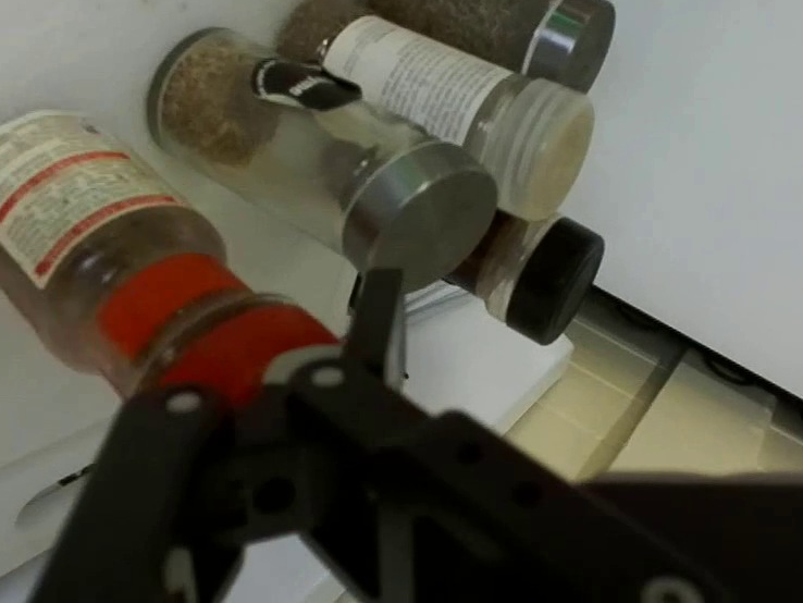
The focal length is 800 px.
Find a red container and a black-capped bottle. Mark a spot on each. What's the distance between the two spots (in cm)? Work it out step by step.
Red container: pixel (81, 245), depth ~ 17.0 cm
Black-capped bottle: pixel (543, 277), depth ~ 29.7 cm
Offset in the image plane ~ 11.2 cm
Depth offset = 29.7 - 17.0 = 12.7 cm
Total distance = sqrt(offset in the image plane**2 + depth offset**2) = sqrt(11.2**2 + 12.7**2) = 16.9 cm
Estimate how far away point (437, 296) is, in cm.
60.1
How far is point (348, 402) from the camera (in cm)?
10.8
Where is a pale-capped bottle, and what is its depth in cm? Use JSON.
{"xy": [462, 102], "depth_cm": 24.6}
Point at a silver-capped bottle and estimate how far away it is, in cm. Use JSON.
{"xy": [309, 145], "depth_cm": 20.8}
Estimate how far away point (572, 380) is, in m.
0.702
